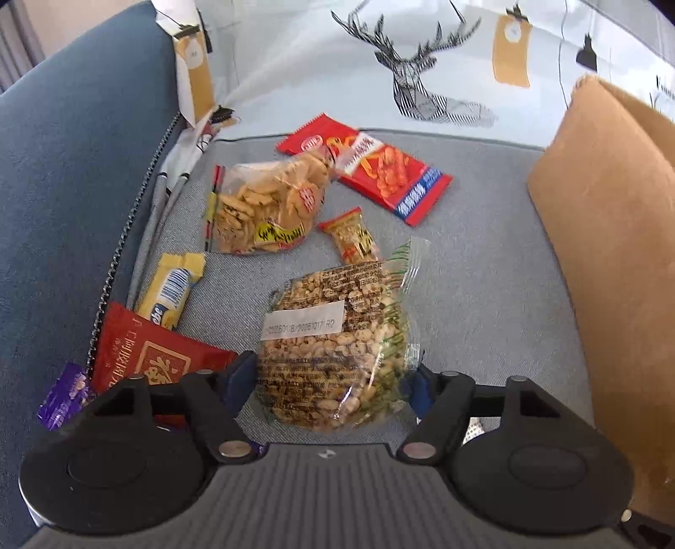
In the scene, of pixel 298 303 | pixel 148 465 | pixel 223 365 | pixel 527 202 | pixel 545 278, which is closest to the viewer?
pixel 148 465

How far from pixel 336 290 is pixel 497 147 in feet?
0.806

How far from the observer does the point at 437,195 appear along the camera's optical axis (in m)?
0.221

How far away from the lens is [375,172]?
0.229 meters

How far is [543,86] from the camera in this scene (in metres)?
0.299

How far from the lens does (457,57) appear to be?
292mm

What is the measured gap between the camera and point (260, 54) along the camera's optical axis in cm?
29.2

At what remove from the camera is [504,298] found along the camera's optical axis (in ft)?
0.604

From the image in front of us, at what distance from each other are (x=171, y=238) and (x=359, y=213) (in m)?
0.139

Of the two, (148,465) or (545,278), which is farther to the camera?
(545,278)

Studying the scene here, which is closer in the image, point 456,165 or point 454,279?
point 454,279

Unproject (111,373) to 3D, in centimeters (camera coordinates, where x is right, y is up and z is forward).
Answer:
(-11.1, -4.7, 12.6)

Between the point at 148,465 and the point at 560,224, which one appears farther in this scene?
the point at 560,224

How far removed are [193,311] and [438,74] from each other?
14.44 inches

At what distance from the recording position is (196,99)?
10.29 inches

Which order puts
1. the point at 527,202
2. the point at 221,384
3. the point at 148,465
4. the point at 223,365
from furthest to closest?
the point at 527,202 > the point at 223,365 > the point at 221,384 > the point at 148,465

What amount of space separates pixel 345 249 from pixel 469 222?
0.326ft

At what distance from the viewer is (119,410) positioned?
0.242 ft

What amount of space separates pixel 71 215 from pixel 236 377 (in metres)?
0.134

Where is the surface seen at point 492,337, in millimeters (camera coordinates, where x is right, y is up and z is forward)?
(100, -35, 172)

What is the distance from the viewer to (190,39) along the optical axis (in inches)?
8.52

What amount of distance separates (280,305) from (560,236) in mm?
211

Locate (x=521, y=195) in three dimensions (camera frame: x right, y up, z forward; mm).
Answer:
(166, 74, 228)
